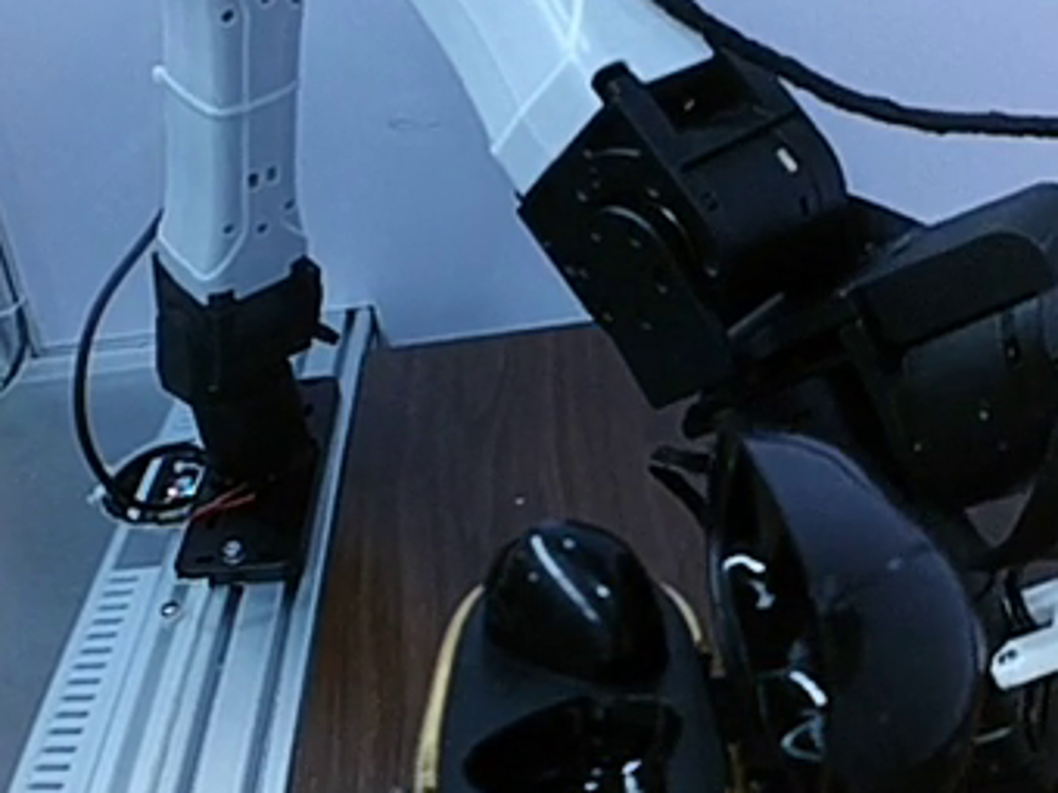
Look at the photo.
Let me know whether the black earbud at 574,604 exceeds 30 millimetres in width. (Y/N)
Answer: N
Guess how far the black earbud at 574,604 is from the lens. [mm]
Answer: 84 millimetres
